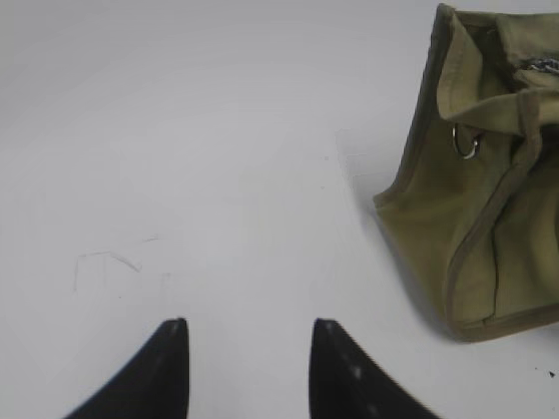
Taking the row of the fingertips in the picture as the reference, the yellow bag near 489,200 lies above it.
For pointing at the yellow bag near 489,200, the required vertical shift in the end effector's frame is down.
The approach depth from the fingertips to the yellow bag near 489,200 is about 19.1 centimetres.
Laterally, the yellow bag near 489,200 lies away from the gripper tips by 15.0 centimetres to the right.
